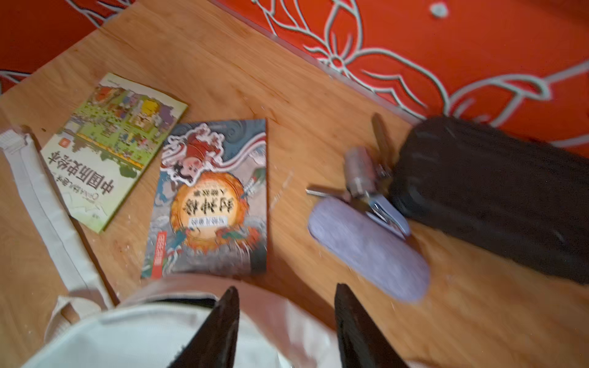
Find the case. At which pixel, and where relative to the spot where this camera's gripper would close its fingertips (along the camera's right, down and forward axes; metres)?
(494, 197), offset (0.243, -0.029, 0.146)

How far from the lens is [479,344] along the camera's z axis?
249 millimetres

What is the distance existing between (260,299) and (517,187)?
325 mm

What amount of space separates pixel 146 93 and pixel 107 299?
317 millimetres

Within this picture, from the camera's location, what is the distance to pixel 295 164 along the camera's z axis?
13.24 inches

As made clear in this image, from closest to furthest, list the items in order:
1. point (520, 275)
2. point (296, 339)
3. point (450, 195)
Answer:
point (296, 339), point (450, 195), point (520, 275)

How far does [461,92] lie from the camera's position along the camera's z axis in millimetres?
304

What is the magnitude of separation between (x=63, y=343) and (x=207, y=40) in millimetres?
483

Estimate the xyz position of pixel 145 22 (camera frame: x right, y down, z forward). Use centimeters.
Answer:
(-31.8, -32.6, 46.2)

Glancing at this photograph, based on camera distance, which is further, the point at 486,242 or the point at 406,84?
the point at 406,84

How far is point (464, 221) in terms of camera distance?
0.237 meters

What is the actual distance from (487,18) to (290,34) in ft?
1.050

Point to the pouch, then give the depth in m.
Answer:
[370,246], 0.256 m

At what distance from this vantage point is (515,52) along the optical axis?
0.240m

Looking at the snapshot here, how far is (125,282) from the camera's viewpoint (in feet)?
0.931

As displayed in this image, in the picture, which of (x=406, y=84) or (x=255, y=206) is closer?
(x=255, y=206)

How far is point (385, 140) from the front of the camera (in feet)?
1.066

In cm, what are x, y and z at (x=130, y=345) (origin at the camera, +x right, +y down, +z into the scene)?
(-14.1, 14.1, 18.5)

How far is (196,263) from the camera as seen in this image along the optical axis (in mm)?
284
